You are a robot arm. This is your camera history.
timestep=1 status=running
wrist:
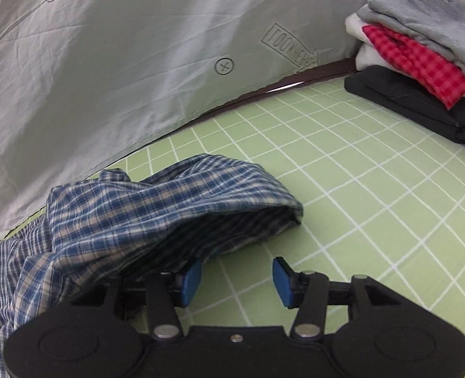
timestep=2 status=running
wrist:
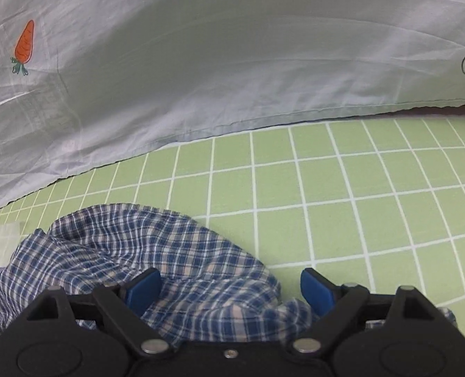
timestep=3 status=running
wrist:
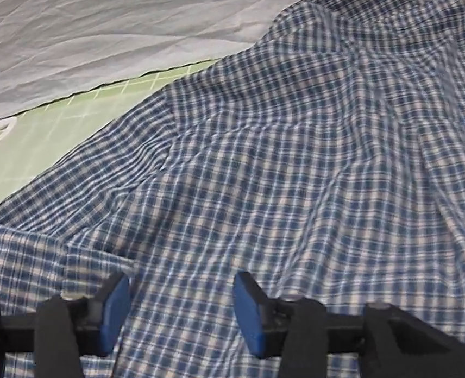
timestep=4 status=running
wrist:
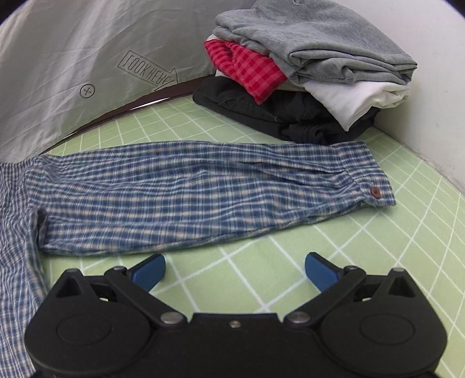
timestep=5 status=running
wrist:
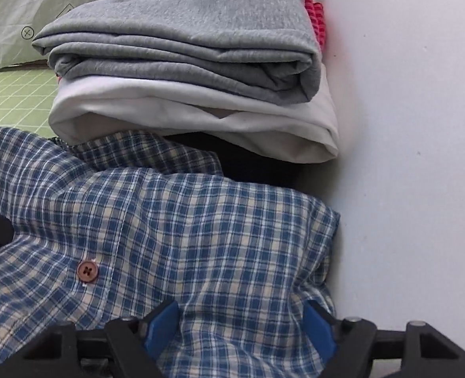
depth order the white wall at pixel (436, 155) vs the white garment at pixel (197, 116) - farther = white garment
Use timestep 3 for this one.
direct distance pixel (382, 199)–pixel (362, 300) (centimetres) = 6.7
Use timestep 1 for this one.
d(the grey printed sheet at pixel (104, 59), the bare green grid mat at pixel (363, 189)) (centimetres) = 35.9
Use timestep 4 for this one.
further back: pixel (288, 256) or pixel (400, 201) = pixel (400, 201)
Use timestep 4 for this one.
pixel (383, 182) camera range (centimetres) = 18.6
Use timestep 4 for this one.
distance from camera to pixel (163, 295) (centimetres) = 13.3
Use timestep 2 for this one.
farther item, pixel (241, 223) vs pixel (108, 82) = pixel (108, 82)
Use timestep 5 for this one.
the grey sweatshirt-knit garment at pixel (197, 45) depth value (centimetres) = 17.6
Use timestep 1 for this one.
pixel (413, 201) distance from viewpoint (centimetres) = 17.8
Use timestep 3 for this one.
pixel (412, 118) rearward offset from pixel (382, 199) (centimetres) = 4.0
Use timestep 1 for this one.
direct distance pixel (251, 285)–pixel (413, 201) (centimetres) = 16.7
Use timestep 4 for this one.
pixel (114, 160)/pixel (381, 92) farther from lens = pixel (114, 160)
